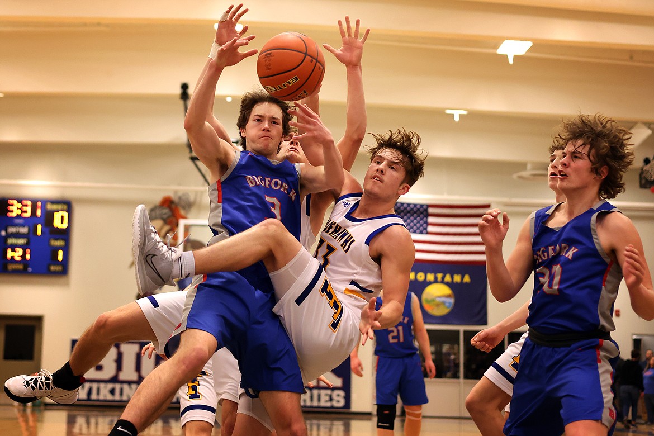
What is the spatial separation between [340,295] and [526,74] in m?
7.69

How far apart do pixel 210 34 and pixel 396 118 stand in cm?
388

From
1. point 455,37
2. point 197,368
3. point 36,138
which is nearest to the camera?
point 197,368

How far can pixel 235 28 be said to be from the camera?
11.7 feet

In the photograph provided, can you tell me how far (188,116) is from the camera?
3328mm

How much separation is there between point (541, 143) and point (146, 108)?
25.4 ft

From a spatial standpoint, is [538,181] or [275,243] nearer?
[275,243]

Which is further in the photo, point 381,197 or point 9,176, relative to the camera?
point 9,176

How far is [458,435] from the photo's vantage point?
30.5ft

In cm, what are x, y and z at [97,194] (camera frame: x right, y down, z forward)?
(-482, -49, 1326)

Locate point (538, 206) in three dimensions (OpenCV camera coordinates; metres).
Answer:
(4.53, -0.25, 13.55)

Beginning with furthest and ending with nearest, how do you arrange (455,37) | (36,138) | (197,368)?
(36,138) → (455,37) → (197,368)

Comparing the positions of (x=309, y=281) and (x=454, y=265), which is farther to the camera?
(x=454, y=265)

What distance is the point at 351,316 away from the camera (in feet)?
11.3

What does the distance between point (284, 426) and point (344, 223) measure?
1.27m

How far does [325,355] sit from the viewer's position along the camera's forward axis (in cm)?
335

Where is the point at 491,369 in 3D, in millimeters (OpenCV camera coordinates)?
(985, 908, 3779)

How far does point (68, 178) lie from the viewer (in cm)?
1336

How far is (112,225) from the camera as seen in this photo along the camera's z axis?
13.3m

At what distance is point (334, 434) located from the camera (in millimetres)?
8820

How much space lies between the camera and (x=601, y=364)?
9.96 ft

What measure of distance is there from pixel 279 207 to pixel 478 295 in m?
9.93

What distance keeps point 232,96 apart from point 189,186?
3.60m
